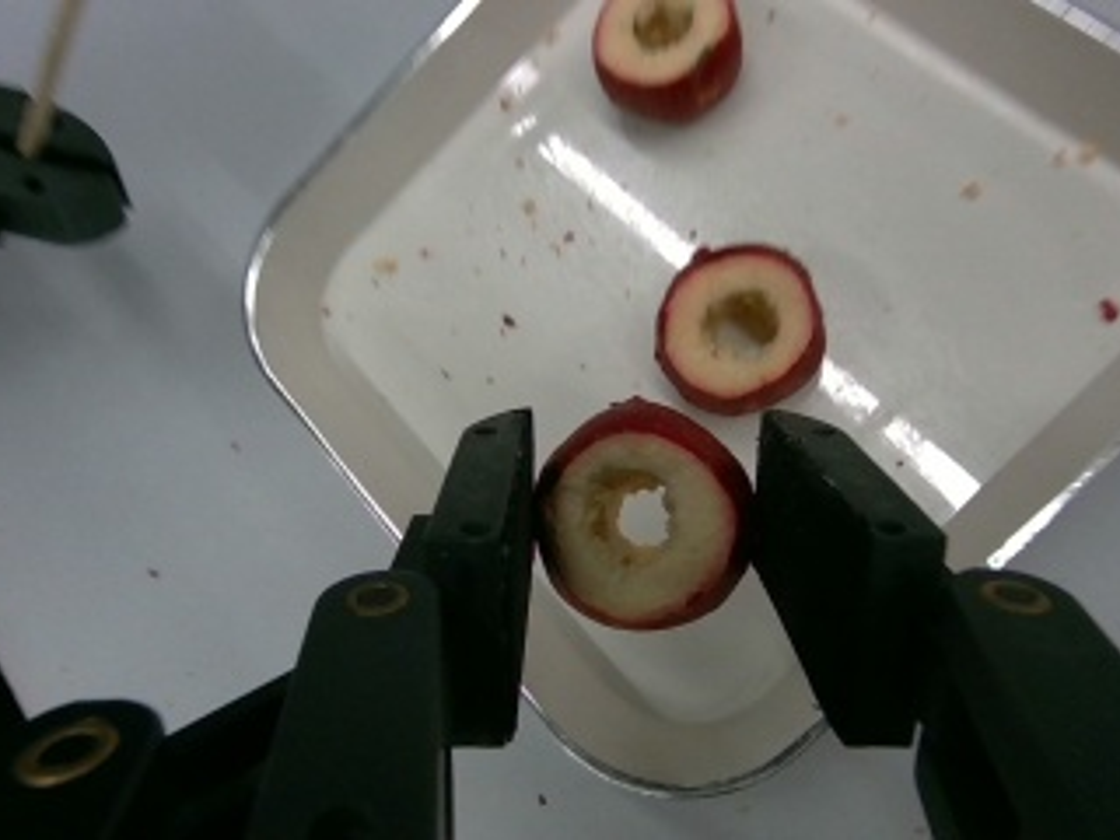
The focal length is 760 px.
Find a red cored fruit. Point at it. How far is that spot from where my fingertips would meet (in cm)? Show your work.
Where the fingertips would meet: at (639, 463), depth ≈ 11.2 cm
Red cored fruit: at (635, 586), depth ≈ 9.2 cm
Ahead = object depth − fingertip depth = 9.2 − 11.2 = -2.0 cm
Right of the fingertips ≈ -0.2 cm
Down from the fingertips ≈ 1.4 cm
Straight-line distance = √(ahead² + right² + down²) = √((-2.0)² + (-0.2)² + 1.4²) = 2.4 cm
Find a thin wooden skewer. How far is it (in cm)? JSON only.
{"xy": [33, 138], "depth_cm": 13.4}
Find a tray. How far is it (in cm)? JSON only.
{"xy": [1016, 190], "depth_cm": 14.0}
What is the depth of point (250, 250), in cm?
19.2
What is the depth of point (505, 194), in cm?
17.0
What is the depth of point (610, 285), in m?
0.159
